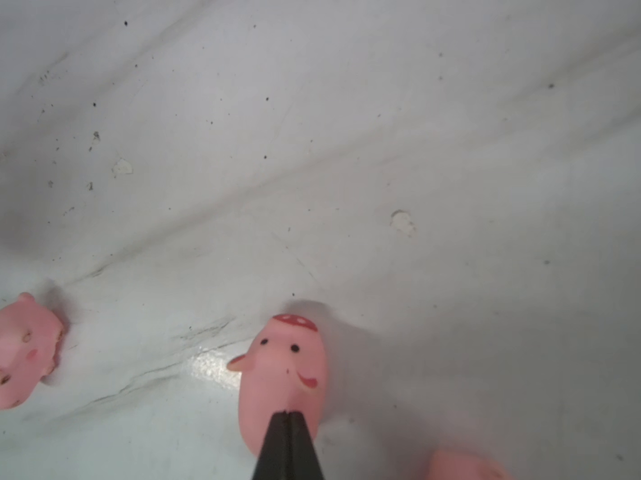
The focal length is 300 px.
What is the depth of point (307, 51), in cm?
12.7
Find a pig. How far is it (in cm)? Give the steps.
Pixel: (280, 369)
Edges: (239, 391), (328, 373)
Span in pixels = sqrt((328 - 239)^2 + (391 - 373)^2) = 91 px
True span ≈ 3.2 cm
Distance from the camera = focal length * true span / span in pixels = 300 * 3.2 / 91 = 10.5 cm
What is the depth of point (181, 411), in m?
0.138
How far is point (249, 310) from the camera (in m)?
0.130
